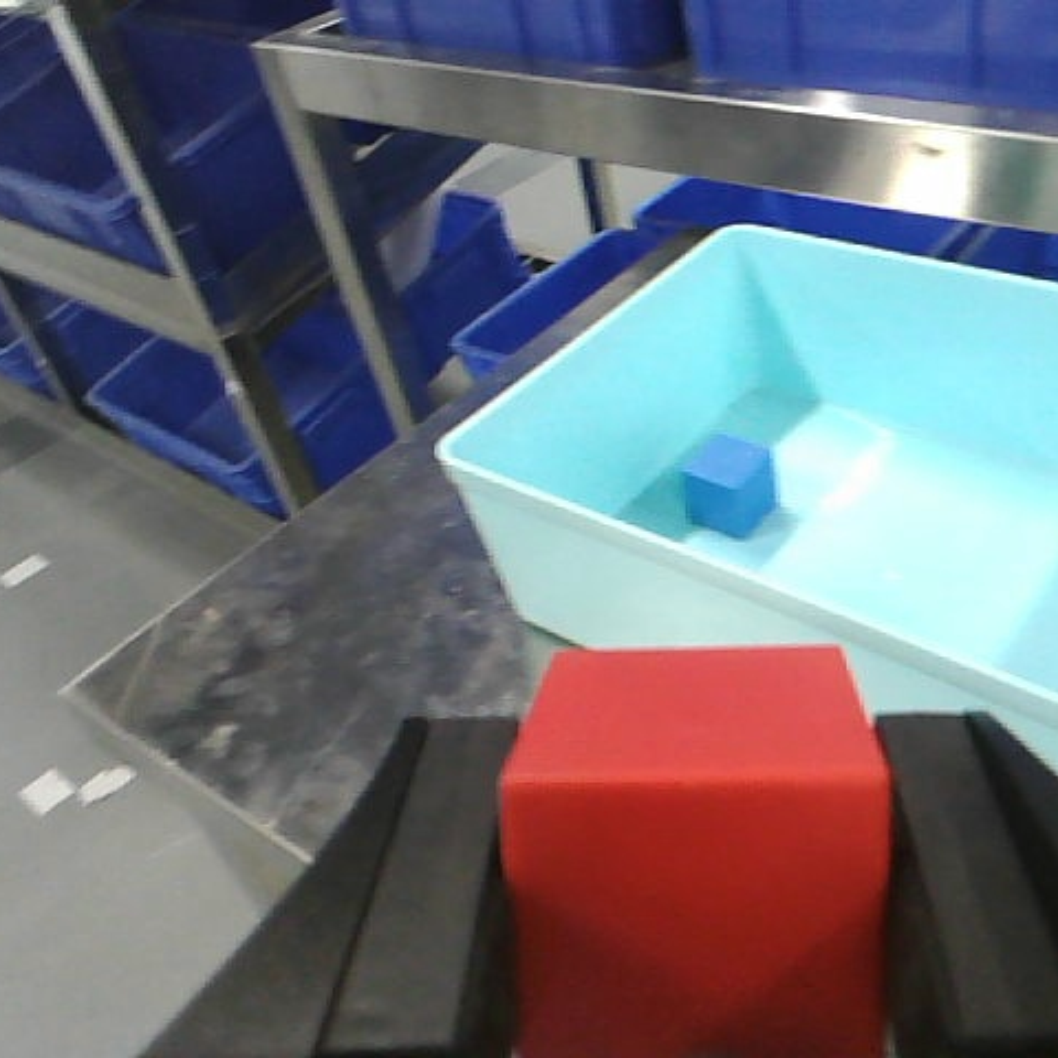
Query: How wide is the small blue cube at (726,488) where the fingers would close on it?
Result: around 0.045 m
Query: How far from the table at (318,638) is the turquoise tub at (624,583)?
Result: around 0.183 m
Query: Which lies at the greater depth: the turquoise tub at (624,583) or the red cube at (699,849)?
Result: the turquoise tub
